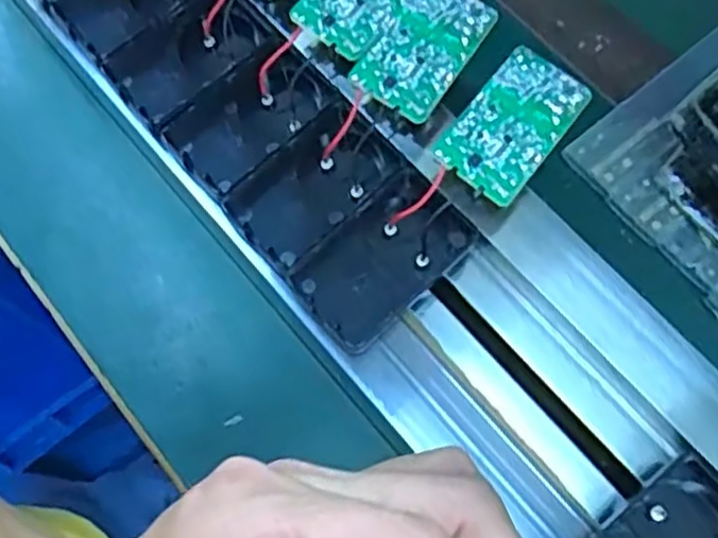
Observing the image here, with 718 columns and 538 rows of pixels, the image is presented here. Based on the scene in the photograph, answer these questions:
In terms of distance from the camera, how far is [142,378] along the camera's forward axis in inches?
14.76

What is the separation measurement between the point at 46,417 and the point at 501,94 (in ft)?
1.812

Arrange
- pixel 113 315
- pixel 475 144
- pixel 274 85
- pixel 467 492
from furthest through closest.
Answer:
pixel 113 315 → pixel 274 85 → pixel 475 144 → pixel 467 492

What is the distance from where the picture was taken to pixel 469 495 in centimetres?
19.7

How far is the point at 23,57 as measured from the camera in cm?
42.8

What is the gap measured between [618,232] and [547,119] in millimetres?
104

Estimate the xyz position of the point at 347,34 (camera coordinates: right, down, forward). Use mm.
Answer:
(-5, -101, 325)

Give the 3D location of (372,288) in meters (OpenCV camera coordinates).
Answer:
(0.005, 0.008, 0.313)

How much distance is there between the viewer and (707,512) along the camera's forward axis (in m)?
0.287

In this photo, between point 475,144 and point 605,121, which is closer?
point 475,144

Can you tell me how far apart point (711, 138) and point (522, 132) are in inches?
4.29

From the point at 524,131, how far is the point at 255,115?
0.401 feet

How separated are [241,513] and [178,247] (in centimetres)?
23.3

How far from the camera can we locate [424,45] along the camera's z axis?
1.053 feet

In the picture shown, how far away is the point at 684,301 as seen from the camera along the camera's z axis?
37.6cm

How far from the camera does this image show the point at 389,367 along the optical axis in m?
0.310

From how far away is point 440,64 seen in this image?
319 millimetres

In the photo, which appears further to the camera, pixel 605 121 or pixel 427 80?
pixel 605 121

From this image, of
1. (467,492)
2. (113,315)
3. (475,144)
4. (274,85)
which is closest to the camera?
(467,492)

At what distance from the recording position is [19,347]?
0.578 metres

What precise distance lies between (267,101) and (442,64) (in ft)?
0.271

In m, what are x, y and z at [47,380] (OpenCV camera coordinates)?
(-0.263, 0.093, 0.644)
